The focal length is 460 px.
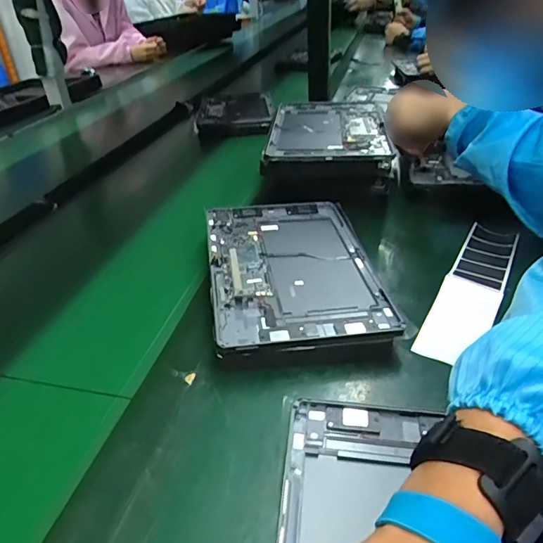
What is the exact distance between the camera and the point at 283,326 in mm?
411

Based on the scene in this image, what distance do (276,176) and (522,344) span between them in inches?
17.02

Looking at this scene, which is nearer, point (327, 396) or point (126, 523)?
point (126, 523)

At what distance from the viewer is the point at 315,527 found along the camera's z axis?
0.867 ft

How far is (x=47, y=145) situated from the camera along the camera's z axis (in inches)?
46.51

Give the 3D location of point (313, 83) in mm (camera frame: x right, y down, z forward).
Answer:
(97, -434, 1061)

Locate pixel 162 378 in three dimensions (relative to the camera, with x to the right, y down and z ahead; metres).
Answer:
(-0.093, 0.091, 0.391)

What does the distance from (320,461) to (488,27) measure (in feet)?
1.477

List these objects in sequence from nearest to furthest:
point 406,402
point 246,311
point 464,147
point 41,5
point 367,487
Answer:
1. point 367,487
2. point 406,402
3. point 246,311
4. point 464,147
5. point 41,5

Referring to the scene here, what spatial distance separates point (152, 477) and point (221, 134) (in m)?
0.747

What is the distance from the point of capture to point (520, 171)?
0.468 metres

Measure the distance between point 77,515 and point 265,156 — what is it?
0.446 meters

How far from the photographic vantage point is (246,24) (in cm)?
220.5

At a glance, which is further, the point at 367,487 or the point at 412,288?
the point at 412,288

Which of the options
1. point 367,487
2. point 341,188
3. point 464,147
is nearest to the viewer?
point 367,487

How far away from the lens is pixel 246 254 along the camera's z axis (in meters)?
0.503

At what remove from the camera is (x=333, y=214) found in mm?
589

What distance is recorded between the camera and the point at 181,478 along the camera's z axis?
318 millimetres

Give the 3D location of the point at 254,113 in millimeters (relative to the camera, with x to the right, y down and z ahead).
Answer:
(-39, -354, 1032)

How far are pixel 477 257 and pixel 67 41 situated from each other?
5.458 ft

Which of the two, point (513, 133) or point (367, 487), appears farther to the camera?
point (513, 133)

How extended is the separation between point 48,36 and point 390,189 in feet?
3.030

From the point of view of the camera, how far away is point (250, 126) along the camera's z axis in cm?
92.5
